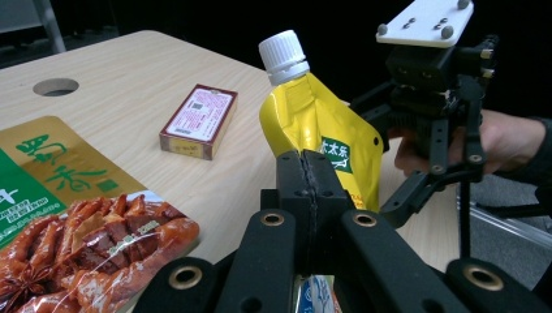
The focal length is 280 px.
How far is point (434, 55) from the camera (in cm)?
18.4
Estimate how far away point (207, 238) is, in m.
0.244
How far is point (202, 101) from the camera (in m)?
0.361
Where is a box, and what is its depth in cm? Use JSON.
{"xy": [192, 133], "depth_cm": 31.0}
